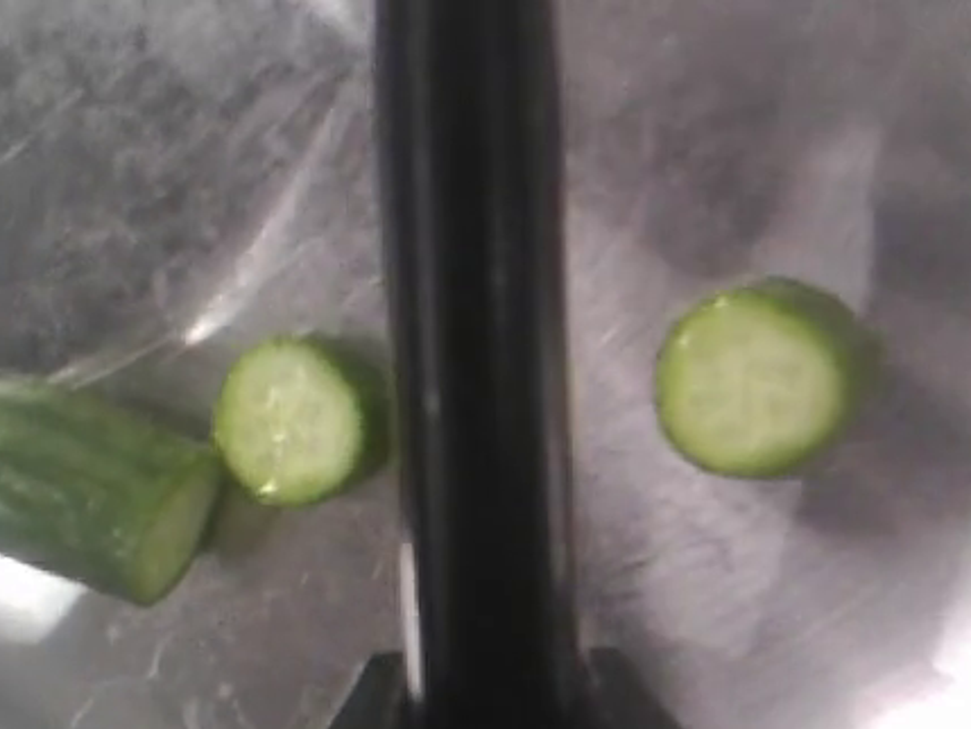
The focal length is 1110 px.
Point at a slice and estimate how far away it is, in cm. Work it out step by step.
Location: (763, 367)
Endpoints: (713, 470), (805, 285)
Apparent span = sqrt((805 - 713)**2 + (470 - 285)**2) = 207 px
Actual span ~ 2.5 cm
Depth = focal length * actual span / apparent span = 1110 * 2.5 / 207 = 13.4 cm
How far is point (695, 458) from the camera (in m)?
0.131
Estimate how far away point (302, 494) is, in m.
0.150
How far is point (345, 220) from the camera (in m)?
0.158
